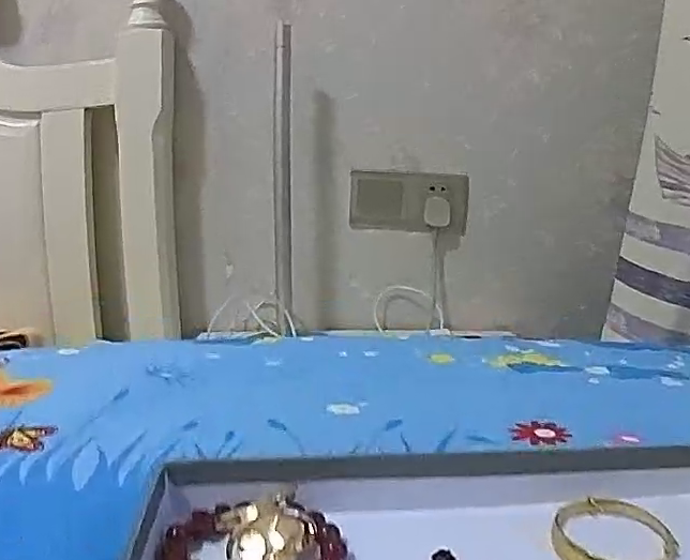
For this image, is the camera closer to the point at [241, 485] or not, when compared with the point at [571, 297]? Return a boolean. -> True
Give me the depth of the point at [619, 88]. No need to be exact. -> 95 cm
Find the distance between the point at [574, 190] and the camera. No need to be exact. -> 99 cm
Check: the point at [267, 441] nearer than 70 cm to camera? Return a boolean. -> True
How far does the point at [241, 485] sit from the point at [574, 190]? No need to be exact. -> 84 cm
